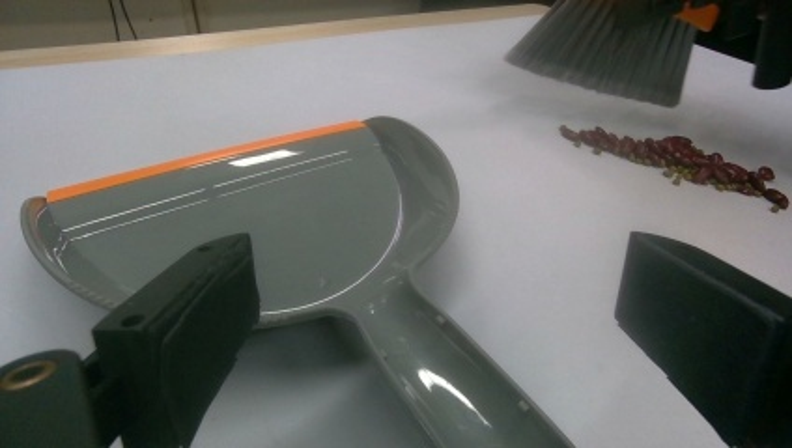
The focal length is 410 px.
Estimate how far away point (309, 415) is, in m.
0.137
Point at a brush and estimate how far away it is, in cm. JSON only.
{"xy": [609, 45], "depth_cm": 29.0}
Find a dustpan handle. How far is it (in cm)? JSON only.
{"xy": [473, 411], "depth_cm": 11.0}
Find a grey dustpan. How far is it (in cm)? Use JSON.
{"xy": [339, 193], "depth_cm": 22.0}
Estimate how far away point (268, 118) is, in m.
0.274
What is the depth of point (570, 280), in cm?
19.7
